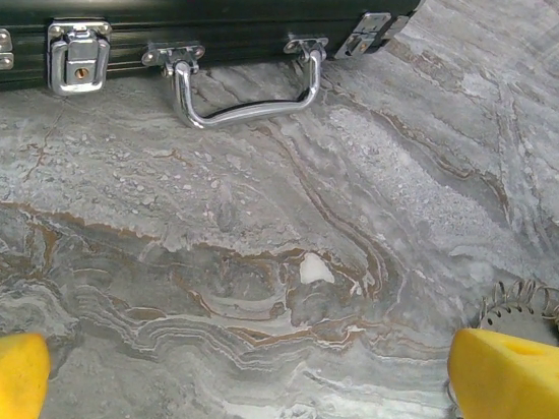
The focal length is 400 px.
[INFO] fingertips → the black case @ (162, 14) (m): 0.159
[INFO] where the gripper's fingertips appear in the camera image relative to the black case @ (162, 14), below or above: below
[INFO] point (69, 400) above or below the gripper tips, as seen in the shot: below
